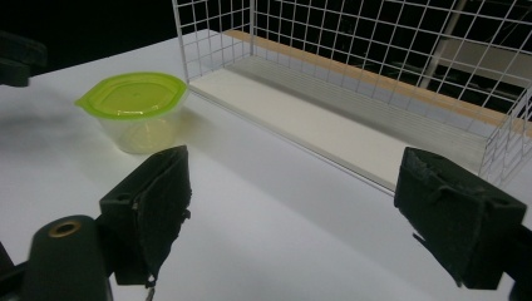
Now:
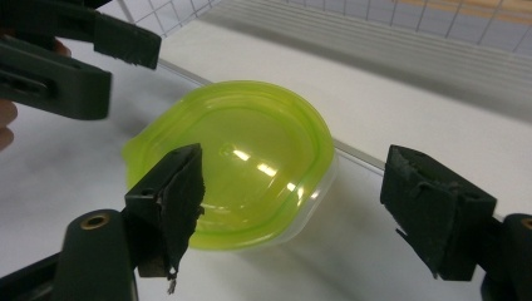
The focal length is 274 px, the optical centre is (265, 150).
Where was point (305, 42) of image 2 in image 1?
[301, 93]
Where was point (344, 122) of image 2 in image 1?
[326, 140]
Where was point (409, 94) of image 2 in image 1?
[365, 131]
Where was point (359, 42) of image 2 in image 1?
[336, 98]
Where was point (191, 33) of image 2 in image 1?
[220, 76]
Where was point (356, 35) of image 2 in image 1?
[334, 94]
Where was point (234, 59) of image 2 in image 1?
[252, 97]
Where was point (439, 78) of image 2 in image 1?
[383, 124]
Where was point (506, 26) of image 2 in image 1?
[422, 103]
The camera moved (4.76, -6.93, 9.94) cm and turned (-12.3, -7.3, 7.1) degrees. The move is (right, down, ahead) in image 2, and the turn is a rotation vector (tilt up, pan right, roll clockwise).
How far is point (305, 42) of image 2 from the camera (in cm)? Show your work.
Same point in image 1: (301, 93)
Lens distortion: small
With the camera's turn undone = (301, 93) rotated by (12.3, 7.3, -7.1) degrees = (329, 19)
Parallax in x = 329 - 305 = 24 px
Pixels from centre = 329 - 265 = 64 px
Depth = (focal length × move right - pixels from centre × move ahead) / parallax = (274 × 4.76 - 64 × 9.94) / 24 = (1304.24 - 636.16) / 24 = 668.08 / 24 = 27.8 cm
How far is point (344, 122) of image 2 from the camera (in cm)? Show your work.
Same point in image 1: (326, 140)
Lens distortion: small
With the camera's turn undone = (326, 140) rotated by (12.3, 7.3, -7.1) degrees = (361, 68)
Parallax in y = 68 - 122 = -54 px
Pixels from centre = 68 - 150 = -82 px
Depth = (focal length × move down - pixels from centre × move ahead) / parallax = (274 × (-6.93) - (-82) × 9.94) / (-54) = (-1898.82 - (-815.08)) / (-54) = -1083.74 / (-54) = 20.1 cm
